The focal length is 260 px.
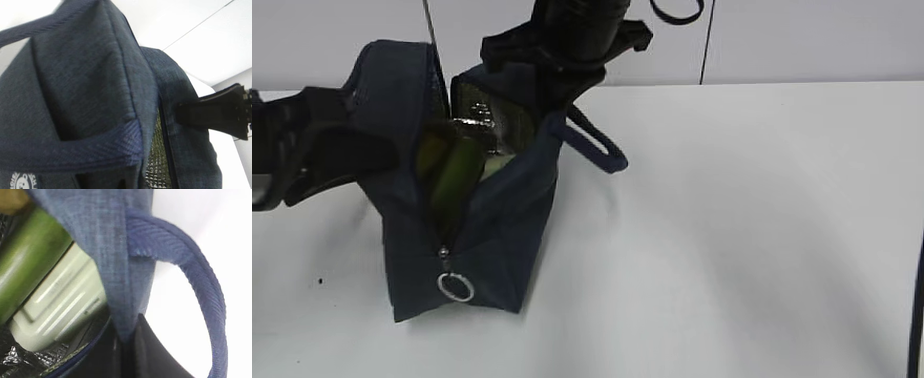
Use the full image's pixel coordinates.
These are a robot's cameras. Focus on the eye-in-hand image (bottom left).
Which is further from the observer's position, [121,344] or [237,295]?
[237,295]

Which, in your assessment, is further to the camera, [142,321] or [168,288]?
[168,288]

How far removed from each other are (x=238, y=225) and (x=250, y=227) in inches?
0.47

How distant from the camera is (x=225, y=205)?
0.275m

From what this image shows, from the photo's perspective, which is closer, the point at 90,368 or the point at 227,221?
the point at 90,368

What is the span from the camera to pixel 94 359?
81 millimetres

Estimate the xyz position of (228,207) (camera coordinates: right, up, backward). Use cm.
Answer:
(11.1, 8.2, -27.4)

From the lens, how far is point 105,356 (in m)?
0.083

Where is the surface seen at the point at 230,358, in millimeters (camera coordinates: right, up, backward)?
(116, -84, -287)

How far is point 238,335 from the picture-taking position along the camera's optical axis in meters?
0.284

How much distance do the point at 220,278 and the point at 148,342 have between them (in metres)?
0.216

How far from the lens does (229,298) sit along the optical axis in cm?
28.2

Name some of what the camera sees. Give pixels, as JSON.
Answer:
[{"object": "lunch box", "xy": [60, 303]}, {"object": "cucumber", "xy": [10, 279]}]

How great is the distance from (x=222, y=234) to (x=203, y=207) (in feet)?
0.120

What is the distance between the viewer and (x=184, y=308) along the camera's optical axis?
29.0 cm

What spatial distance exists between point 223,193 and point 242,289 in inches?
4.18

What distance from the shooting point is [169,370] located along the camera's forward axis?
74 mm

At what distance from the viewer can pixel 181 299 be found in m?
0.290
